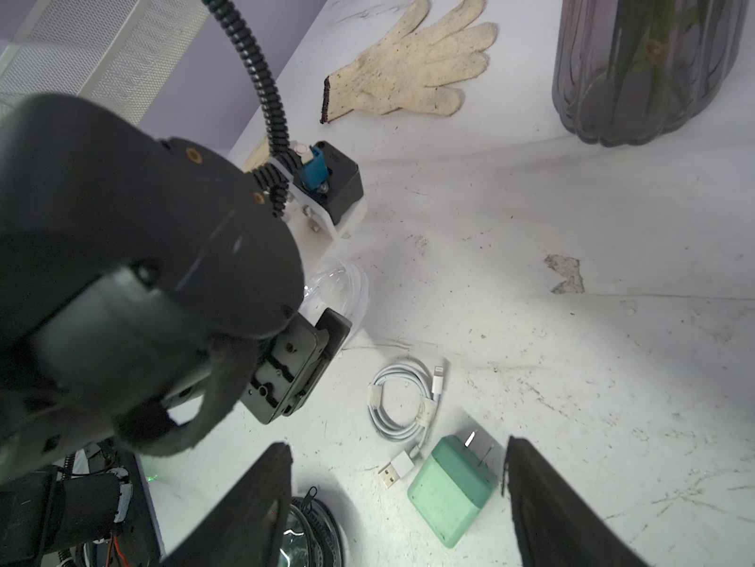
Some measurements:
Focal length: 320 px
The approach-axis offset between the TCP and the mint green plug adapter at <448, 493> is 6.1 cm.
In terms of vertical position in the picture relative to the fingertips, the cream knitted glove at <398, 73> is further up.
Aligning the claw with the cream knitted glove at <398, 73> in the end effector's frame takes 0.1 cm to the right and 12.0 cm up.
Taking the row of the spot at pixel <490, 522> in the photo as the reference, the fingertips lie above it.
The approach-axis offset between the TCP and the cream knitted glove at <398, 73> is 37.2 cm.
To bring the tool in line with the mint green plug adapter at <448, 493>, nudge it right.
